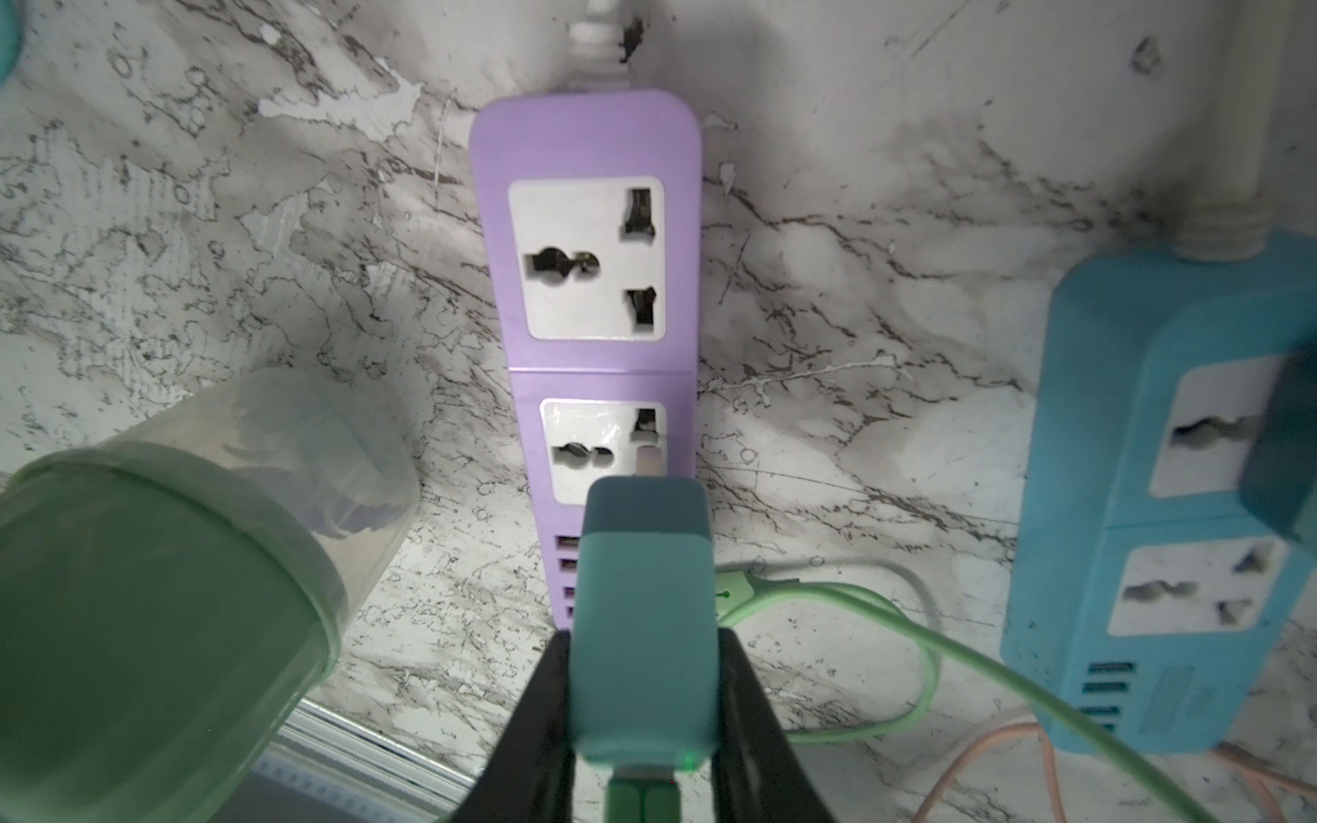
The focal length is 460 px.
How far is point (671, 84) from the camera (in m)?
0.112
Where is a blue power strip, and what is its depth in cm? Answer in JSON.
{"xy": [1154, 581], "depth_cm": 12.4}
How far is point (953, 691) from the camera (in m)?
0.202
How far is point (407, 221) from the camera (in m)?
0.136
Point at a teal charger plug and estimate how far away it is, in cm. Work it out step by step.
Location: (642, 666)
Edge pixels: (573, 622), (716, 623)
Apparent size = sqrt((716 - 573)**2 + (623 - 622)**2) = 143 px
Actual size ~ 2.5 cm
Distance from the camera = focal length * actual size / apparent size = 460 * 2.5 / 143 = 8.0 cm
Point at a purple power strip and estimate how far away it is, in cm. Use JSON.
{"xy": [601, 135], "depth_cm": 9.0}
